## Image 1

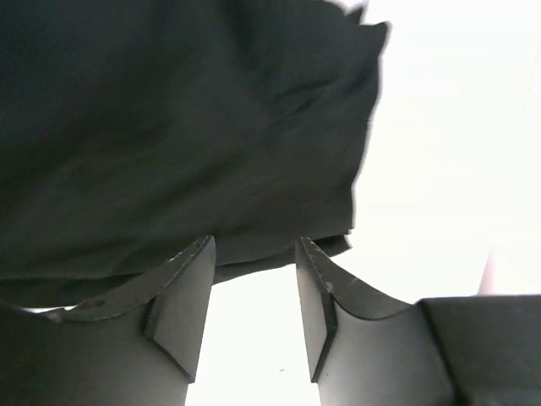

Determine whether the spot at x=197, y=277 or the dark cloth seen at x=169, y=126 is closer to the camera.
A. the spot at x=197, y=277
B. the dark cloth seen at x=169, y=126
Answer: A
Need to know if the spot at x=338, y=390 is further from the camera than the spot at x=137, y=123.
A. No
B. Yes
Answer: A
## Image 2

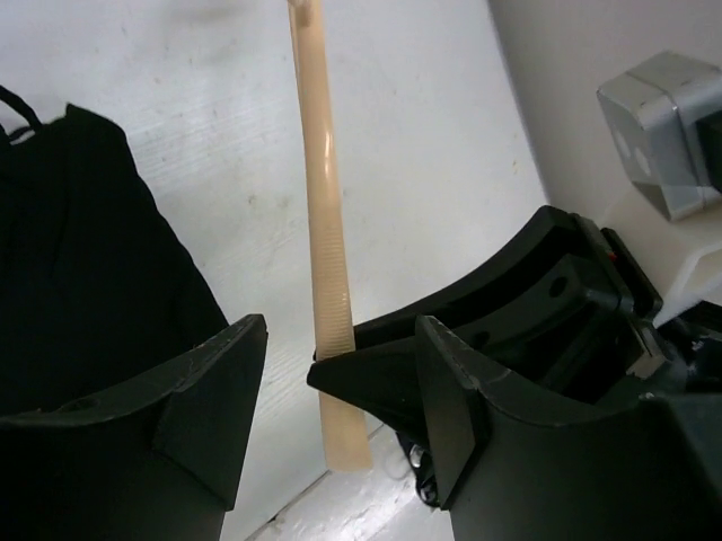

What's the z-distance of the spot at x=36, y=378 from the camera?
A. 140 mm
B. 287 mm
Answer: B
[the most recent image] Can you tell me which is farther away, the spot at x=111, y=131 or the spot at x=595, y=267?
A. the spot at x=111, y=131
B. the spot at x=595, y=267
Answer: A
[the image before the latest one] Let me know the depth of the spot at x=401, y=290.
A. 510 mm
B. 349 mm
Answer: A
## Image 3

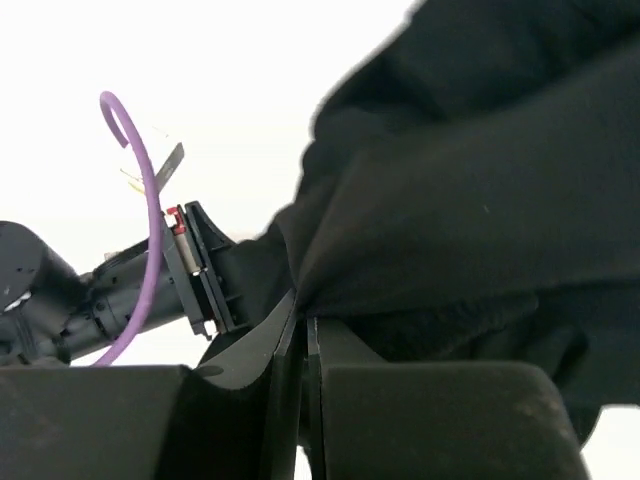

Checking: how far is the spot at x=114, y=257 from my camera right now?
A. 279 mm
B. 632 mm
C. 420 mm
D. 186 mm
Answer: A
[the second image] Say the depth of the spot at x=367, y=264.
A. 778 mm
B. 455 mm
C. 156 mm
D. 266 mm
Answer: B
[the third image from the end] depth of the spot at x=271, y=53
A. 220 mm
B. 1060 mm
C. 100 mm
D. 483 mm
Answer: A
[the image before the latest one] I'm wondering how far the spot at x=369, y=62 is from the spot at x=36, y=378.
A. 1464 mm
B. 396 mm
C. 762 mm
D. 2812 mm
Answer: B
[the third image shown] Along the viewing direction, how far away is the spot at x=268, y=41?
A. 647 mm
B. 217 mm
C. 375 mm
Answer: C
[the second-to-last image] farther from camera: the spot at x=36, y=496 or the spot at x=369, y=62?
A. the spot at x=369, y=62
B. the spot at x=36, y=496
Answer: A
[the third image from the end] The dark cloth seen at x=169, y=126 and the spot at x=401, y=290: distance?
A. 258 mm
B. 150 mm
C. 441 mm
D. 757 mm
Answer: C
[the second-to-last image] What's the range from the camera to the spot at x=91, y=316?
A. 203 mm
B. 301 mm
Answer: B
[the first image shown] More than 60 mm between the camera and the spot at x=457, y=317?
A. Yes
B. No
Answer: B
